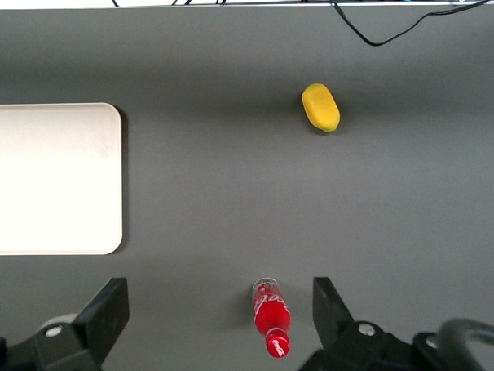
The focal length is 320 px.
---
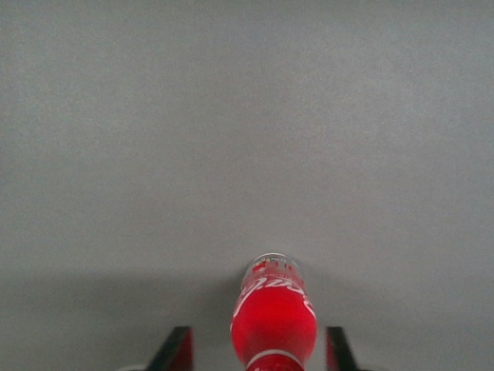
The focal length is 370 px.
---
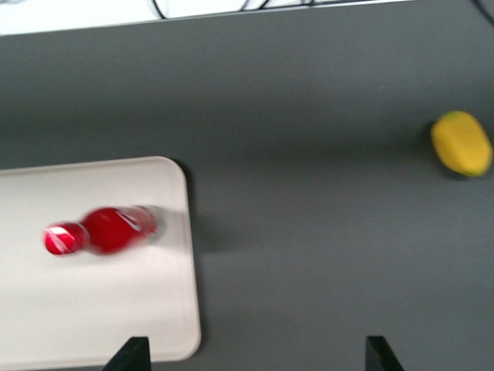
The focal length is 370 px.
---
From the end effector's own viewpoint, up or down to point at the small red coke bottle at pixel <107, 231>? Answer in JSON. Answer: {"result": "up"}
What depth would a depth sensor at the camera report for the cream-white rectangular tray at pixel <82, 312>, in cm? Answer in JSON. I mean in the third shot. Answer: {"result_cm": 49}
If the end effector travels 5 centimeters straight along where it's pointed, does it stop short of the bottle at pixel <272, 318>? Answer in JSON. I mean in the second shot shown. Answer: {"result": false}
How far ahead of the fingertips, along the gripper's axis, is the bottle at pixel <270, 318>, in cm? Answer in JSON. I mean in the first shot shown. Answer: {"result_cm": 24}
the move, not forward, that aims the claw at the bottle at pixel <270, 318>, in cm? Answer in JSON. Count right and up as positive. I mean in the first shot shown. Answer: {"right_cm": 5, "up_cm": -17}
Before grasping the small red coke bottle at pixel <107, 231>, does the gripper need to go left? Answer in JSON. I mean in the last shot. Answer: {"result": true}
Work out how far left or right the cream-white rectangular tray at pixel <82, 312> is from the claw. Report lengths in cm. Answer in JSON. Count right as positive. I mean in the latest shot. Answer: {"right_cm": -25}
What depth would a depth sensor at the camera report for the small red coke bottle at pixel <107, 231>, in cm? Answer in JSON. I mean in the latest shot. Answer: {"result_cm": 35}
